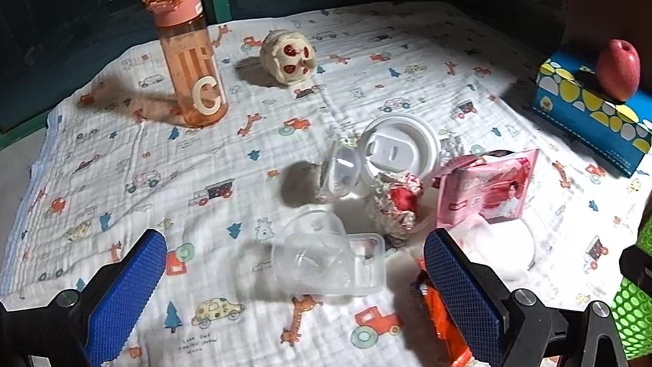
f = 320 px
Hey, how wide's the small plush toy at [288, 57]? 9.3 cm
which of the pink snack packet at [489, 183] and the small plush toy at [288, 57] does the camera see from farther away the small plush toy
